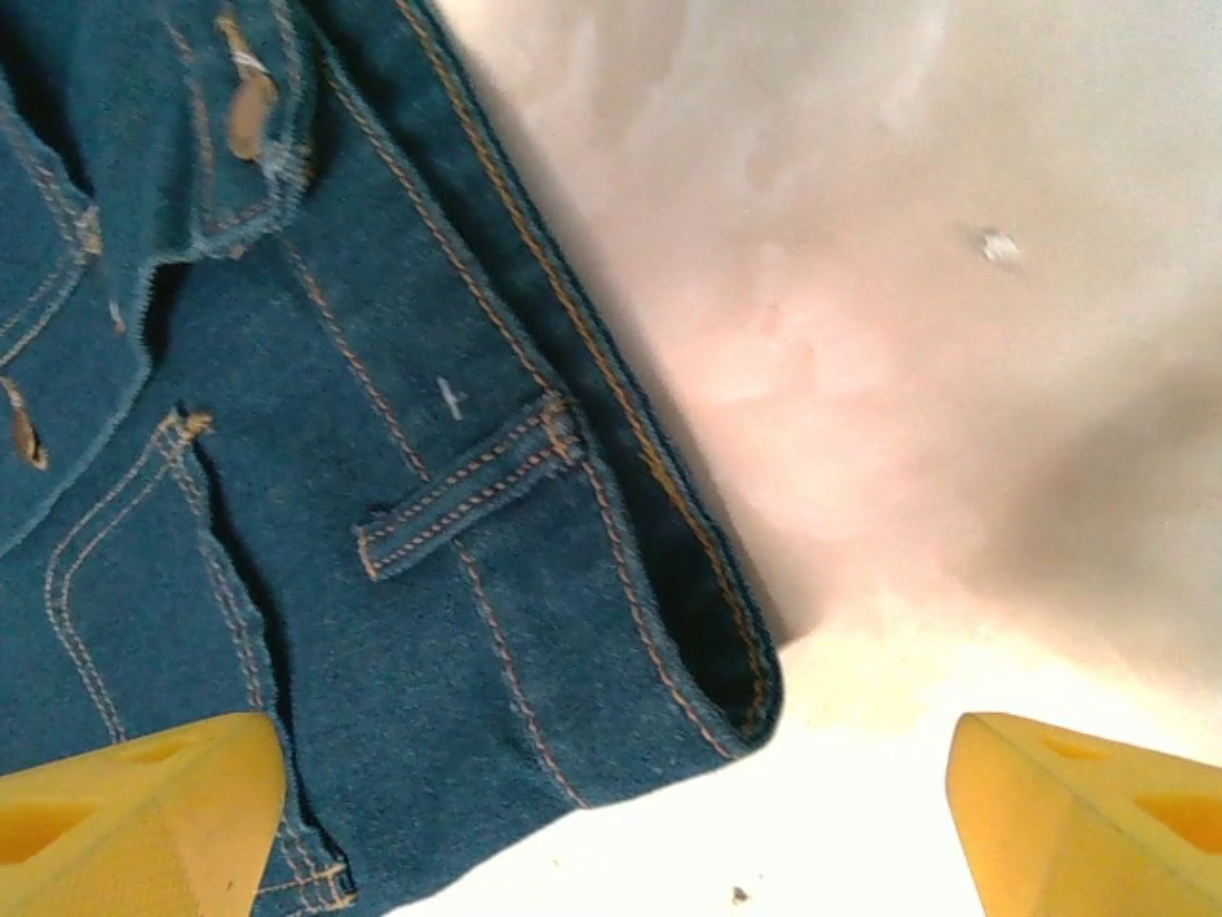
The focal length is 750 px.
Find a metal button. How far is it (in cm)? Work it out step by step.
Pixel: (252, 104)
Endpoints: (237, 156), (261, 73)
Apparent size = √((261 − 237)² + (156 − 73)²) = 86 px
Physical size ≈ 1.6 cm
Depth = focal length × physical size ÷ apparent size = 750 × 1.6 ÷ 86 = 14.0 cm
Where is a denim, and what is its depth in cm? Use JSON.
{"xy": [363, 491], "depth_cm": 16.6}
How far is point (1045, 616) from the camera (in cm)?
10.9
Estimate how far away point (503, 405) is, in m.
0.141
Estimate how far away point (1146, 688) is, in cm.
10.4
